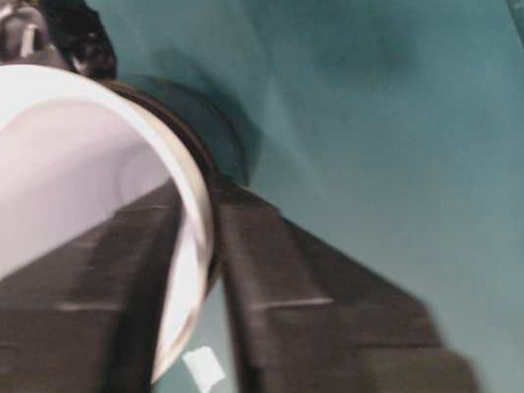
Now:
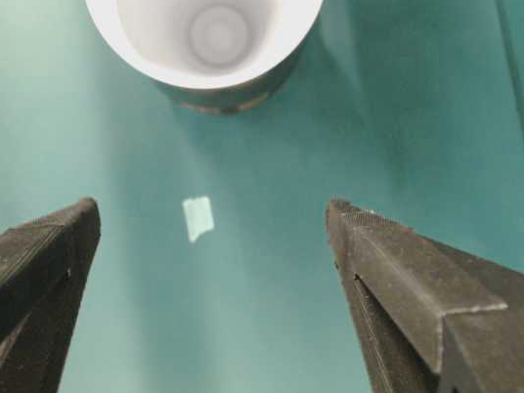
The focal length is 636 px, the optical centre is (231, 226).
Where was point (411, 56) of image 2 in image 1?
[404, 109]
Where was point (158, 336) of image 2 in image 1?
out of view
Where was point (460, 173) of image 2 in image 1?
[500, 243]
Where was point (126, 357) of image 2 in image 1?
out of view
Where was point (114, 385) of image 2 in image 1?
out of view
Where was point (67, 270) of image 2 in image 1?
on the gripper
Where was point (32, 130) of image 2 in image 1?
out of view
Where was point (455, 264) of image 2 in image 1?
on the gripper
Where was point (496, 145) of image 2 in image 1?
out of view
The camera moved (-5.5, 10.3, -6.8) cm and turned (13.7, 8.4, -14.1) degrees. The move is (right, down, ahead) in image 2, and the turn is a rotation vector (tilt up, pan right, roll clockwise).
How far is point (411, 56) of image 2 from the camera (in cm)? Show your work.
In image 1: (404, 109)
Lens distortion: small
Without the rotation = (404, 109) rotated by (-13.7, -8.4, 14.1) degrees = (310, 295)
Parallax in y = 295 - 56 = 239 px
Pixels from centre = 295 - 226 = 69 px
Depth = (focal length * move down - pixels from centre * move ahead) / parallax = (636 * 10.3 - 69 * (-6.8)) / 239 = (6550.8 - (-469.2)) / 239 = 7020 / 239 = 29.4 cm
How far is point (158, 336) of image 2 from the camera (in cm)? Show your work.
In image 1: out of view, so can't triangulate
Depth by eye ~ 29.4 cm
